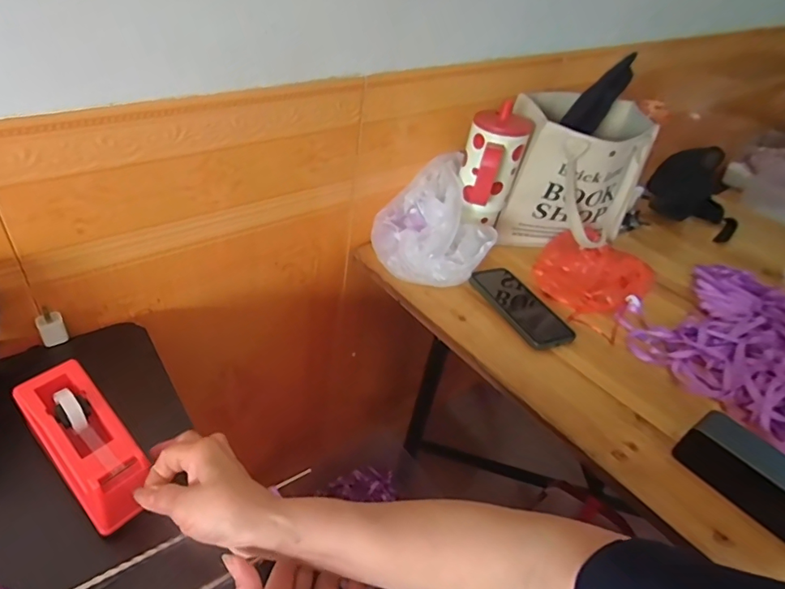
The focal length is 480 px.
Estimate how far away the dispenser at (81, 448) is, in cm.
43.2
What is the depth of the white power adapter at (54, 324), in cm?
56.9
